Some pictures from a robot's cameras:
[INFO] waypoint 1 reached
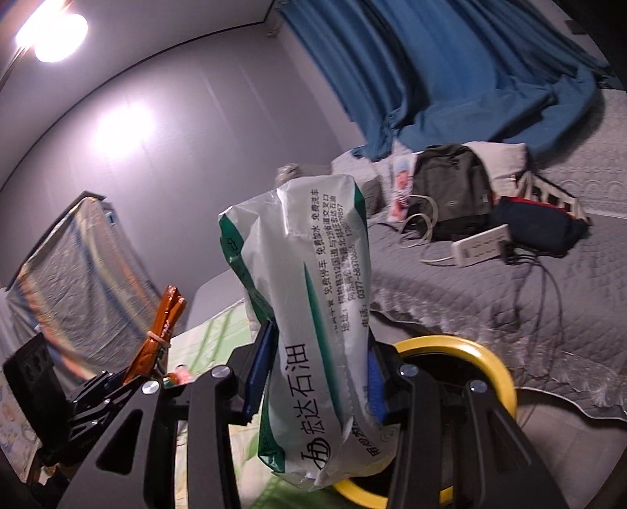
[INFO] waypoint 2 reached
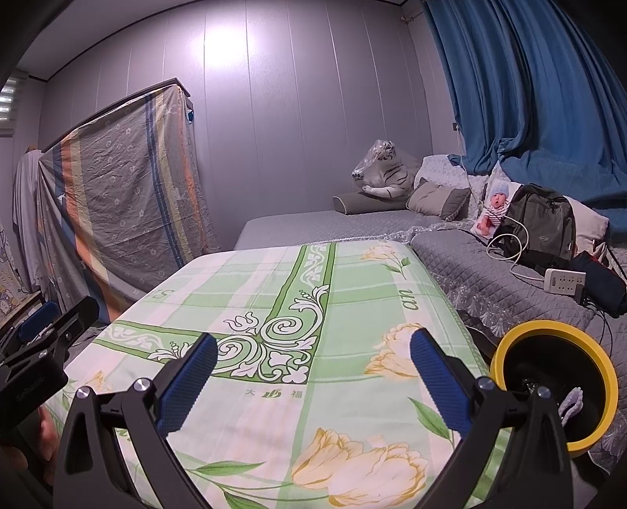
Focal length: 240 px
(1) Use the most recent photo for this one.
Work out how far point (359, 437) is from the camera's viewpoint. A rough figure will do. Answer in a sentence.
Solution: The camera sees point (359, 437) at a depth of 0.2 metres.
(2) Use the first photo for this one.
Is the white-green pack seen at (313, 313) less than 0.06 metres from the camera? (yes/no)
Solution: no
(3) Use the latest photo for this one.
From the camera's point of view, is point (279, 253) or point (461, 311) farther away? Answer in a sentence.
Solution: From the camera's viewpoint, the farther of point (461, 311) and point (279, 253) is point (461, 311).
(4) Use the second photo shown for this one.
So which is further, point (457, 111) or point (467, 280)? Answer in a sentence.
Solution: Comparing point (457, 111) with point (467, 280), the object at greater depth is point (457, 111).
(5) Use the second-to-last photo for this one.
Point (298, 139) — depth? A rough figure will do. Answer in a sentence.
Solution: Point (298, 139) lies at roughly 2.2 metres from the camera.
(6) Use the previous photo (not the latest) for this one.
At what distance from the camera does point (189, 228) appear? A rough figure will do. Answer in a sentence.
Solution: The range from the camera to point (189, 228) is 1.9 metres.
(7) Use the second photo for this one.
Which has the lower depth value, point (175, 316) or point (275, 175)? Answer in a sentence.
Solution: Weighing point (175, 316) against point (275, 175) for camera distance, the nearer is point (175, 316).
